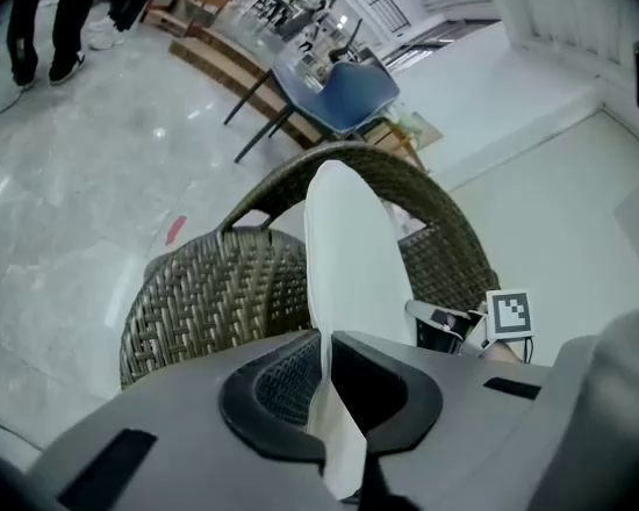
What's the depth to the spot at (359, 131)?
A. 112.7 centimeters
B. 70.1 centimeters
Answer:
A
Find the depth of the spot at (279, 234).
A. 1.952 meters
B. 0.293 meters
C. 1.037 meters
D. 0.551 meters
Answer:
B
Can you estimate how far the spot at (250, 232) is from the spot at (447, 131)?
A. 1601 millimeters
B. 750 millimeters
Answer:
A
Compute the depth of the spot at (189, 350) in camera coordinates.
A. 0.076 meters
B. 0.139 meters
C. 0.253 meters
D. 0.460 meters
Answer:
B
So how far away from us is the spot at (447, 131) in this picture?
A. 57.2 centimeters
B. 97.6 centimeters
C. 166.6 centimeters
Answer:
B
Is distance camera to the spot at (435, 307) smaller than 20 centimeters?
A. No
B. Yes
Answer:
A
